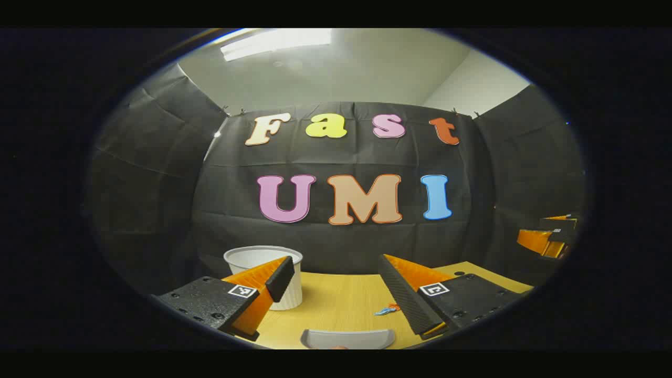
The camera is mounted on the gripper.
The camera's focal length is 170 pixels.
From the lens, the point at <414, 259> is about 59.7 cm away.
